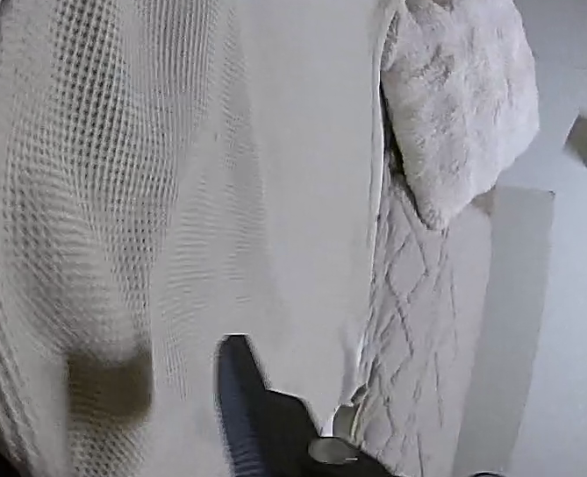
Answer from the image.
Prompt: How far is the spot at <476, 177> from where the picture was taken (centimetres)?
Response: Looks like 86.3 centimetres.

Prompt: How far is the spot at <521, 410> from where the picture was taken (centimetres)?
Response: Looks like 125.0 centimetres.

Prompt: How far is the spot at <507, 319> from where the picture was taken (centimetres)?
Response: Looks like 127.6 centimetres.

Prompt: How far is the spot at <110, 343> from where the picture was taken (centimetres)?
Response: Looks like 10.5 centimetres.

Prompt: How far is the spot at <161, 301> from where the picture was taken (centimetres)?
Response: Looks like 13.7 centimetres.

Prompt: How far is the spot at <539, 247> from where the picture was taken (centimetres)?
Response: Looks like 127.3 centimetres.

